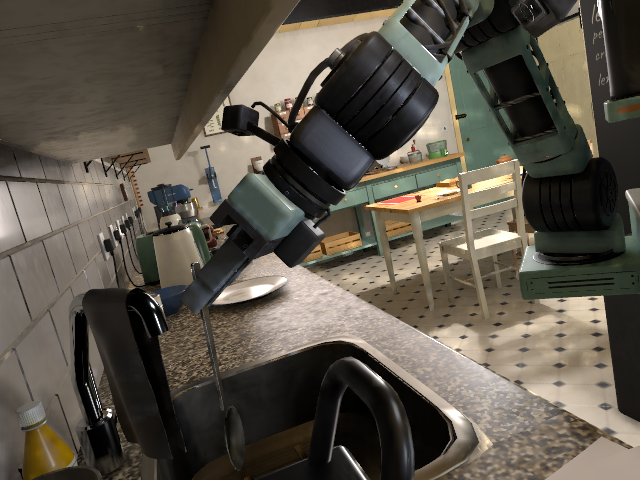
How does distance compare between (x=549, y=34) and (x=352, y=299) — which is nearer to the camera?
(x=352, y=299)

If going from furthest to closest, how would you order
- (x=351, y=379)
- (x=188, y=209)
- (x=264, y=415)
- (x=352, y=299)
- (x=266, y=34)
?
(x=188, y=209) → (x=352, y=299) → (x=264, y=415) → (x=266, y=34) → (x=351, y=379)

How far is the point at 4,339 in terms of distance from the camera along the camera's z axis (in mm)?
576

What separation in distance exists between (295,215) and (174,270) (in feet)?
4.288

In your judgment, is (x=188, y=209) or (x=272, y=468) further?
(x=188, y=209)

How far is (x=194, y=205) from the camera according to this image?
3.871 m

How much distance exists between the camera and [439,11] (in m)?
0.468

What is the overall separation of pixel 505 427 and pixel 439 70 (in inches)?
16.23

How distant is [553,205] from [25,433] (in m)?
0.782

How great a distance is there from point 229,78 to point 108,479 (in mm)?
559

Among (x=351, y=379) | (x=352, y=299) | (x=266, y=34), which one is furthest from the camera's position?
(x=352, y=299)

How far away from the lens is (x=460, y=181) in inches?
119.17

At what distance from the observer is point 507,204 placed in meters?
3.131

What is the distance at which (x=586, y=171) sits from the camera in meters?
0.770

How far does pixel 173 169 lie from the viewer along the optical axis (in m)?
5.209

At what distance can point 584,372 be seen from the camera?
2.320 meters

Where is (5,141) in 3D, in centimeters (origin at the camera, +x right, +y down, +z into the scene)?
(-49.1, -15.4, 77.2)

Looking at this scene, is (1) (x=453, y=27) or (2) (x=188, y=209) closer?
(1) (x=453, y=27)

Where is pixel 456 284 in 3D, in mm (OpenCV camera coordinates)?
(1096, 357, 3975)

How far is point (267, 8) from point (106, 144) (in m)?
1.014

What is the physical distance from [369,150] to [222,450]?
0.721m

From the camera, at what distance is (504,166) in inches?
120.58

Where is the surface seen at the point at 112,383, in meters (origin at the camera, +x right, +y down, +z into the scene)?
(-0.246, 0.170, 0.586)
